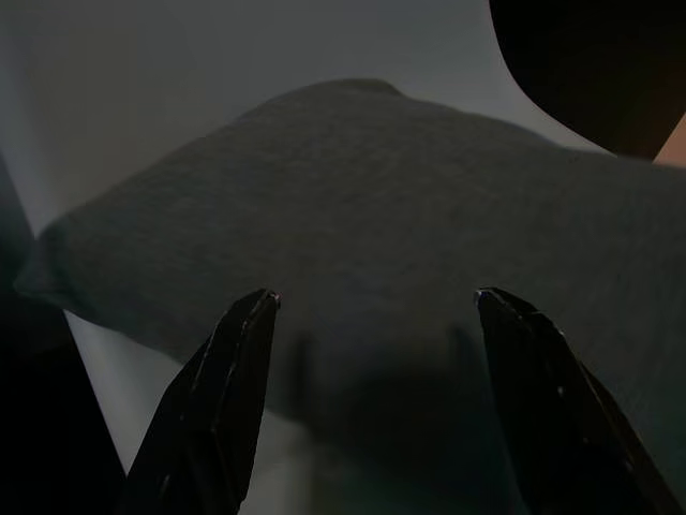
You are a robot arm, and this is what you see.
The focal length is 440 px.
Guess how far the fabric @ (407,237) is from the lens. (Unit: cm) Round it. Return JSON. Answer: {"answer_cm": 18}
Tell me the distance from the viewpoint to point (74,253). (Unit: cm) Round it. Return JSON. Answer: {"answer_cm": 19}
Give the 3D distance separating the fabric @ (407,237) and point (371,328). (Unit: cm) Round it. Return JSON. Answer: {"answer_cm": 4}
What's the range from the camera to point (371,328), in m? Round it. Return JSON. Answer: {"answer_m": 0.16}
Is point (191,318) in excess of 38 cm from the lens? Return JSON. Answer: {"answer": false}
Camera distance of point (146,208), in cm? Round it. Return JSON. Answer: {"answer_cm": 20}
